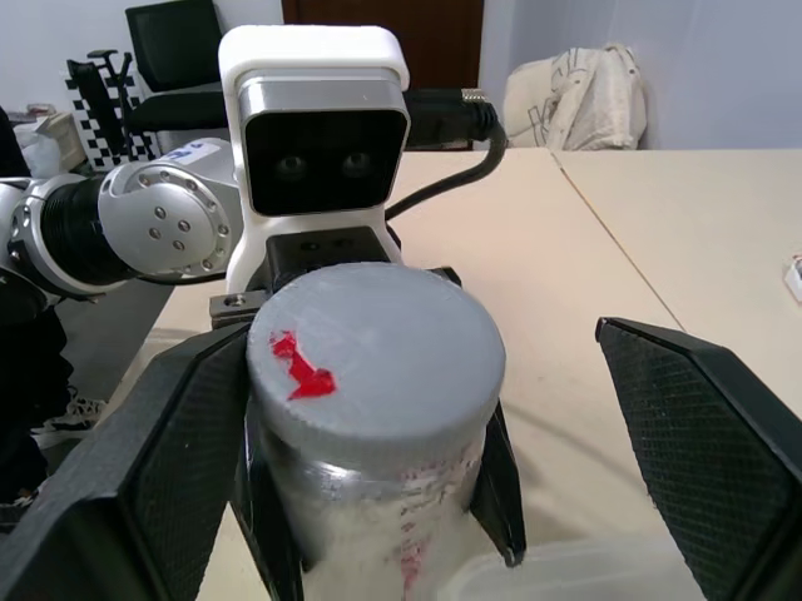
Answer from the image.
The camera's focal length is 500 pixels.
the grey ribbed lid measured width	45 millimetres.
